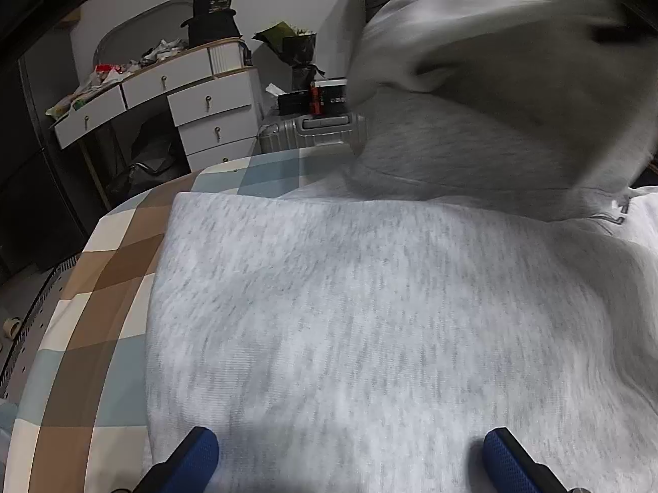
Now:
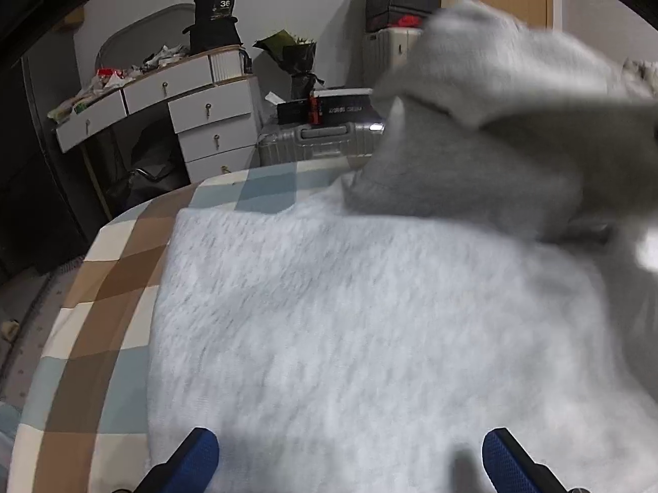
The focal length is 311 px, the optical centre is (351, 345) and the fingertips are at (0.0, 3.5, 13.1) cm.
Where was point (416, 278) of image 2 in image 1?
[427, 260]
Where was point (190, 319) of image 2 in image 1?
[189, 306]
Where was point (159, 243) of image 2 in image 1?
[159, 232]
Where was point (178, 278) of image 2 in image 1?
[176, 263]
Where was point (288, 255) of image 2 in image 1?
[291, 240]
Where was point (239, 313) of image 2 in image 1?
[242, 299]
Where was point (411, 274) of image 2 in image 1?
[421, 255]
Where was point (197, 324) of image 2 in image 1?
[197, 313]
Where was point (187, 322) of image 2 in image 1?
[186, 310]
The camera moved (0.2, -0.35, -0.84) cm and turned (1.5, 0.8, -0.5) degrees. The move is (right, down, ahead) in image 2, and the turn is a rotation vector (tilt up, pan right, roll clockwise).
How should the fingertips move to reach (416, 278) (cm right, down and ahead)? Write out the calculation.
Match in image 1: (427, 260)
Lens distortion: small
Corrected for the turn = (427, 260) rotated by (-1.5, -0.8, 0.5) degrees = (423, 270)
Parallax in y = 270 − 278 = -8 px, too small to triangulate
Depth by eye ≈ 15.3 cm
Right of the camera = (x − centre x) × depth / focal length = (416 − 351) × 15.3 / 311 = 3.2 cm
Down from the camera = (y − centre y) × depth / focal length = (278 − 345) × 15.3 / 311 = -3.3 cm
Offset = (right, down, depth) − fingertips = (3.2, -3.3, 15.3) − (0.0, 3.5, 13.1) = (3.2, -6.8, 2.2) cm
Would the fingertips close on that exact spot? no
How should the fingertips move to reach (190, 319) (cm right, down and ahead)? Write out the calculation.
Match in image 1: (189, 306)
Lens distortion: too large to triangulate
Depth by eye ≈ 13.8 cm
Right of the camera ≈ -7.9 cm
Down from the camera ≈ -1.3 cm
Offset = (right, down, depth) − fingertips = (-7.9, -1.3, 13.8) − (0.0, 3.5, 13.1) = (-7.9, -4.8, 0.7) cm
Would the fingertips close on that exact spot? no
